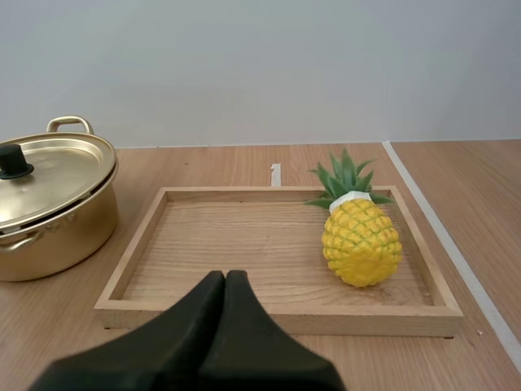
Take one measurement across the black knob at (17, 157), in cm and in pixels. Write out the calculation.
Real span ~ 3.0 cm
Edge pixels: (17, 144), (17, 177)
Span in the image = 177 - 144 = 33 px
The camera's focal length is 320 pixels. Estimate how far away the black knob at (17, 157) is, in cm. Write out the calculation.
Distance from the camera = focal length * real span / span in the image = 320 * 3.0 / 33 = 29.1 cm
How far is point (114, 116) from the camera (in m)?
0.475
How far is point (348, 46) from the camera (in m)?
0.402
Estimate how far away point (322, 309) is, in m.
0.225
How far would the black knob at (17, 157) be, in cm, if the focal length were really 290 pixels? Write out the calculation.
Distance from the camera = focal length * real span / span in the image = 290 * 3.0 / 33 = 26.4 cm
